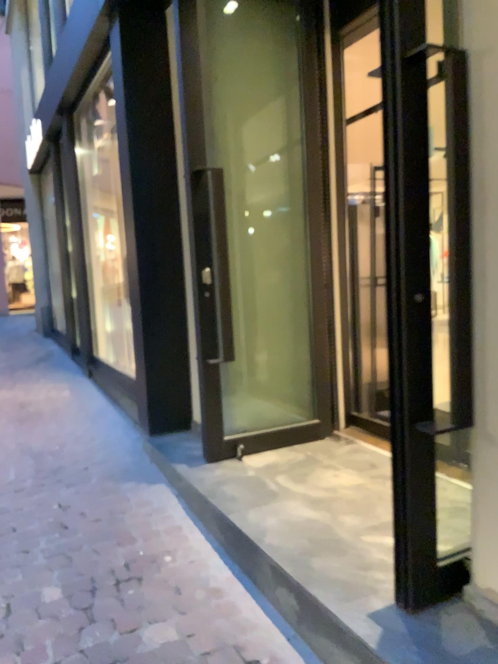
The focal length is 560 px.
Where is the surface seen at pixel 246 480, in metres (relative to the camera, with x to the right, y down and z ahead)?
(-0.01, 0.75, 2.70)

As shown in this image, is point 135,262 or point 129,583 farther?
point 135,262

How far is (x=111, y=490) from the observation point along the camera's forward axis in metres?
2.95

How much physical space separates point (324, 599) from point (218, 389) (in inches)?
58.1

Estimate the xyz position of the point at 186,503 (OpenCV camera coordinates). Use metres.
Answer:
(-0.30, 0.88, 2.76)

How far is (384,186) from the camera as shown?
1.51 m

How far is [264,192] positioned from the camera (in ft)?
10.5

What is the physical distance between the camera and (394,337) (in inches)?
62.5

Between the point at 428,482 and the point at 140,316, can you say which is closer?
the point at 428,482

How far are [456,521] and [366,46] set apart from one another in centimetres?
277

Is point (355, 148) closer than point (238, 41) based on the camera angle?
No

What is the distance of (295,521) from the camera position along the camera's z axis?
222 centimetres

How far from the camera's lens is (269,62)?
314 centimetres

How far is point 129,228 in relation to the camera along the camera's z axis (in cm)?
343

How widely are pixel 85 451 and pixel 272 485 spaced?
1444 mm

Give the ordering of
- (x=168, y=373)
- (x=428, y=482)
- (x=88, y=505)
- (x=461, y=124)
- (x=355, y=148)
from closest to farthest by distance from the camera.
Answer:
(x=461, y=124) → (x=428, y=482) → (x=88, y=505) → (x=355, y=148) → (x=168, y=373)

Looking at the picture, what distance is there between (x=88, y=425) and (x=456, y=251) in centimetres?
317

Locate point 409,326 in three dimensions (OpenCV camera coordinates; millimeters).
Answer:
(448, 6, 1543)

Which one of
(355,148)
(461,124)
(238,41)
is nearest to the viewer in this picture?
(461,124)

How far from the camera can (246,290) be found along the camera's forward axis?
3.20 meters

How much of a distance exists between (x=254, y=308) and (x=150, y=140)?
3.98 ft

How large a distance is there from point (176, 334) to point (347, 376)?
3.75 feet

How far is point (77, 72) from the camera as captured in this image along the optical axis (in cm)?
428
